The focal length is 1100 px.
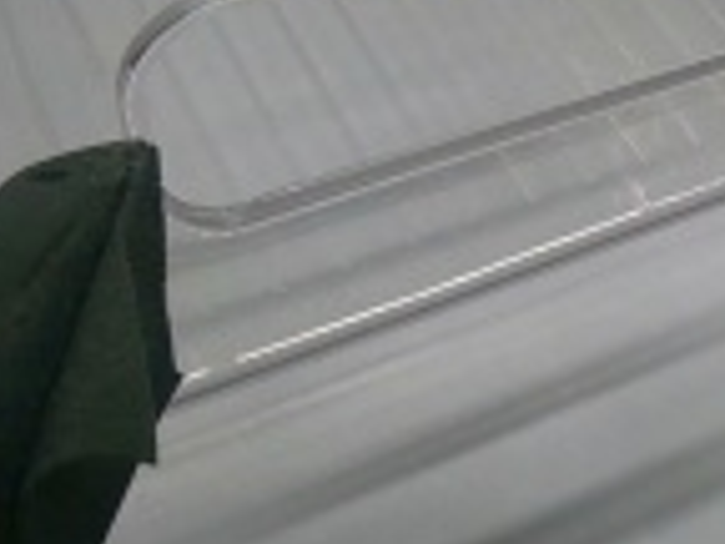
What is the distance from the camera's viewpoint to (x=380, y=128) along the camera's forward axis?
0.179 metres

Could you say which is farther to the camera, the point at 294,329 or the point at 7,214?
the point at 294,329

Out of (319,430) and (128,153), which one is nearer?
(128,153)

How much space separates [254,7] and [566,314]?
0.078 metres

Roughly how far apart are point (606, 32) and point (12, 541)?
0.487 feet

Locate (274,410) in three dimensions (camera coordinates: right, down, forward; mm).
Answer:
(-12, 19, 153)

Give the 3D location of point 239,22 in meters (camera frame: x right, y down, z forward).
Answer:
(-0.021, -0.043, 0.192)

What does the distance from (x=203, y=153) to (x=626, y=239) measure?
6.8 cm

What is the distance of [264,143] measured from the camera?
177 millimetres

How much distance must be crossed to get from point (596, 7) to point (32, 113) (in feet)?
0.417

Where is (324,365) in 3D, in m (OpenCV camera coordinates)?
(-0.005, 0.013, 0.157)

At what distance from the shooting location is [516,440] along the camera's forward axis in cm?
15.1

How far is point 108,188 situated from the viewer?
0.094 metres

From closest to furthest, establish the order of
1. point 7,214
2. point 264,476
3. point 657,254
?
point 7,214, point 264,476, point 657,254

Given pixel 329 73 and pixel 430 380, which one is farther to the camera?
pixel 329 73

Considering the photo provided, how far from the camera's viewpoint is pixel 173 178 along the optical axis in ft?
0.568

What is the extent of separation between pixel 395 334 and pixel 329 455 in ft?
0.069

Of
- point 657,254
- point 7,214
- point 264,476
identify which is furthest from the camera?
point 657,254

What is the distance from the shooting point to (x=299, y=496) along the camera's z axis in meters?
0.146

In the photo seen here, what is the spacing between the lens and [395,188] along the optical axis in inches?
6.81

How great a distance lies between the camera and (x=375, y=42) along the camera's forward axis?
19.0 cm

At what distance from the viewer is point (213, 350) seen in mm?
157

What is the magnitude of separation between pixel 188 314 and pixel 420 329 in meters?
0.033
